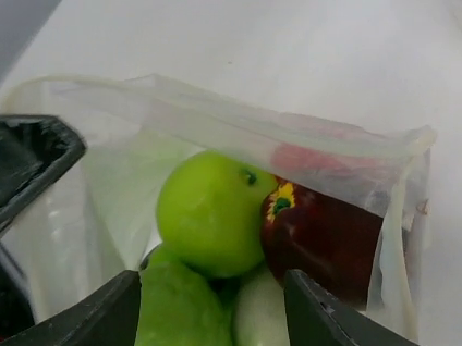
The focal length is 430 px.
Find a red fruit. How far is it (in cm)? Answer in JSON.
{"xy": [317, 234], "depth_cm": 22.3}
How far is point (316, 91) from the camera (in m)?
0.37
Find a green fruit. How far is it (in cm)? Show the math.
Pixel: (211, 196)
Opposite edges: (202, 273), (223, 155)
Size in the image = sqrt((223 - 202)**2 + (273 - 155)**2) = 120 px
Real size ~ 7.2 cm
Distance from the camera = focal length * real size / size in the image = 430 * 7.2 / 120 = 25.8 cm
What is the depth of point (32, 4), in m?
0.57
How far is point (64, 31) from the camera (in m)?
0.52
